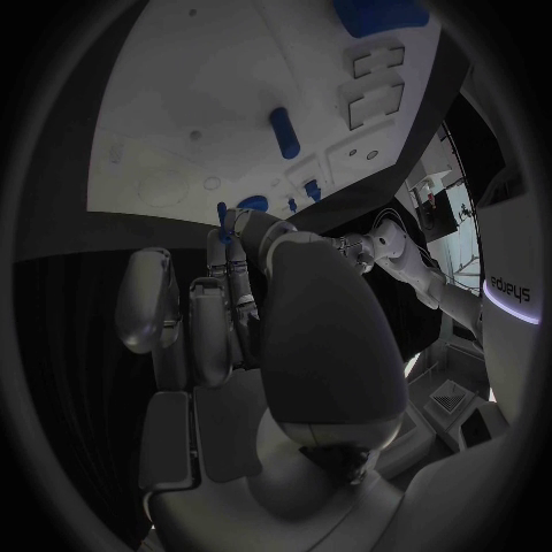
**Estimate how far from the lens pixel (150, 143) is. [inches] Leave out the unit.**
3.1

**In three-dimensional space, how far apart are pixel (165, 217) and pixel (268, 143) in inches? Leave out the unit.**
6.7

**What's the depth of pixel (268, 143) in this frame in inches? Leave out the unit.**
5.3

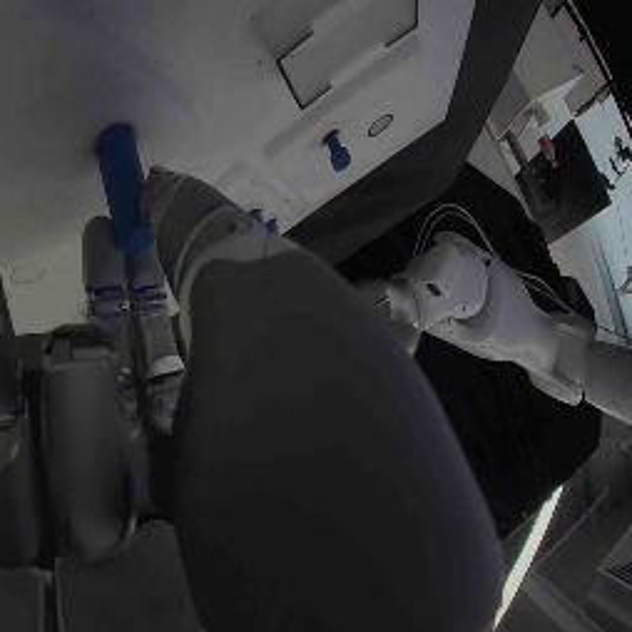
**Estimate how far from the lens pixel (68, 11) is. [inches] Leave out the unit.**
2.4

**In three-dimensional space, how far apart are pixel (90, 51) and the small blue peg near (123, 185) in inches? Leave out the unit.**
1.5

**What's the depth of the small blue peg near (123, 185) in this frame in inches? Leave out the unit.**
3.9

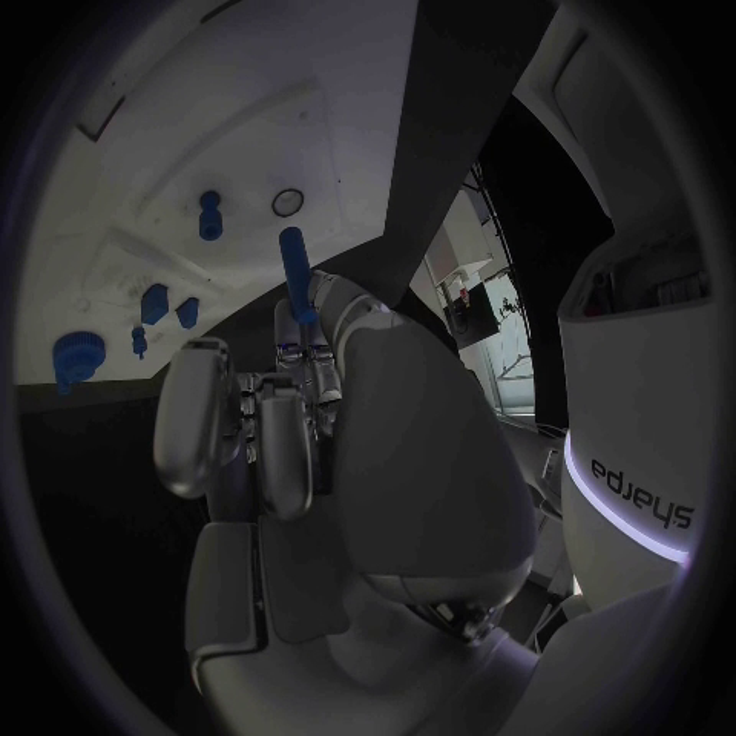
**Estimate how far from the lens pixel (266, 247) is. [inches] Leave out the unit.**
5.8

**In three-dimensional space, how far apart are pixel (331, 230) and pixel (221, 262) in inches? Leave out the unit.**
3.8

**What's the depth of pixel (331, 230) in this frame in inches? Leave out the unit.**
6.7

